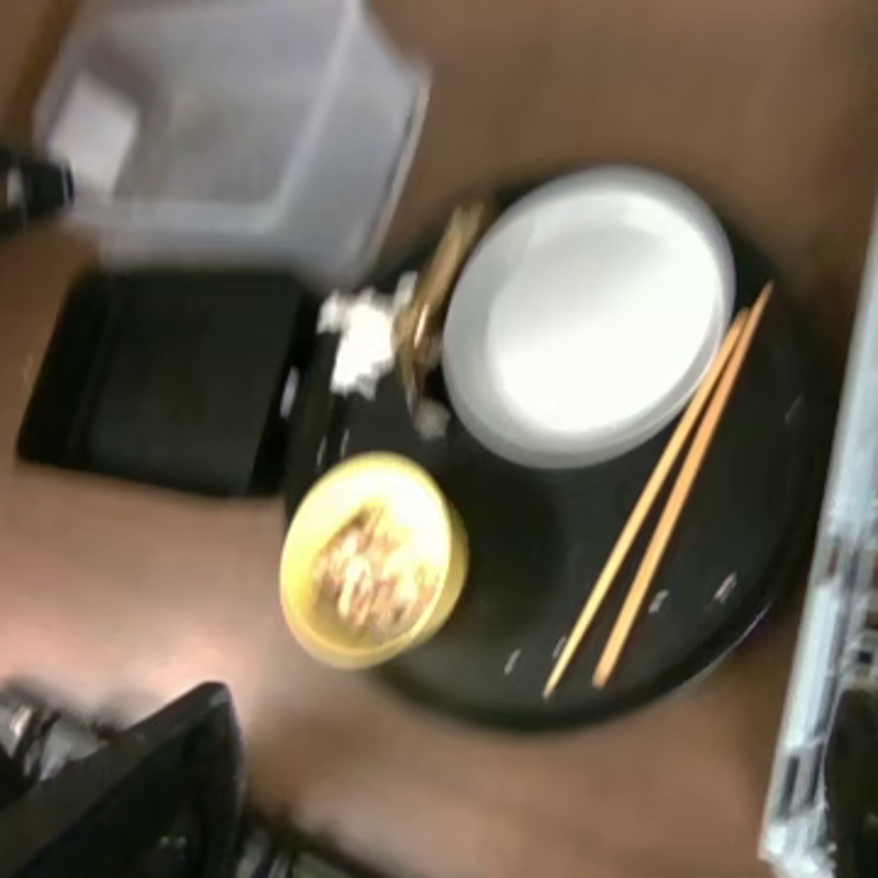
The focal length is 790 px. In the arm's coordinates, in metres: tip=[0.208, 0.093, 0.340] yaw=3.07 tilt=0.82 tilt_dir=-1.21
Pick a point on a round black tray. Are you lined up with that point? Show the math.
Round black tray: at (545, 515)
Spot straight below the gripper: (799, 691)
Offset right in the image ≈ -0.141 m
Offset up in the image ≈ 0.101 m
Image right, in the arm's axes = (cos(yaw), sin(yaw)) = (cos(3.07), sin(3.07)) = (-0.997, 0.072)
Image up, in the arm's axes = (-sin(yaw), cos(yaw)) = (-0.072, -0.997)
Move = offset right * image right + offset up * image up = -0.141 * (-0.997, 0.072) + 0.101 * (-0.072, -0.997) = (0.133, -0.111) m
New position = tip + move = (0.208, 0.093) + (0.133, -0.111) = (0.341, -0.018) m
Distance to move = sqrt(0.133^2 + (-0.111)^2) = 0.173 m
Lined up (within 0.02 m)? 0.173 >= 0.02, so no
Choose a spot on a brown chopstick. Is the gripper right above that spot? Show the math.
Brown chopstick: at (735, 364)
Spot straight below the gripper: (799, 691)
Offset right in the image ≈ -0.020 m
Offset up in the image ≈ 0.180 m
Image right, in the arm's axes = (cos(yaw), sin(yaw)) = (cos(3.07), sin(3.07)) = (-0.997, 0.072)
Image up, in the arm's axes = (-sin(yaw), cos(yaw)) = (-0.072, -0.997)
Move = offset right * image right + offset up * image up = -0.020 * (-0.997, 0.072) + 0.180 * (-0.072, -0.997) = (0.007, -0.181) m
New position = tip + move = (0.208, 0.093) + (0.007, -0.181) = (0.215, -0.088) m
Distance to move = sqrt(0.007^2 + (-0.181)^2) = 0.181 m
Lined up (within 0.02 m)? 0.181 >= 0.02, so no
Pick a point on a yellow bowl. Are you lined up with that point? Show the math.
Yellow bowl: at (384, 479)
Spot straight below the gripper: (799, 691)
Offset right in the image ≈ -0.238 m
Offset up in the image ≈ 0.124 m
Image right, in the arm's axes = (cos(yaw), sin(yaw)) = (cos(3.07), sin(3.07)) = (-0.997, 0.072)
Image up, in the arm's axes = (-sin(yaw), cos(yaw)) = (-0.072, -0.997)
Move = offset right * image right + offset up * image up = -0.238 * (-0.997, 0.072) + 0.124 * (-0.072, -0.997) = (0.228, -0.141) m
New position = tip + move = (0.208, 0.093) + (0.228, -0.141) = (0.436, -0.048) m
Distance to move = sqrt(0.228^2 + (-0.141)^2) = 0.268 m
Lined up (within 0.02 m)? 0.268 >= 0.02, so no
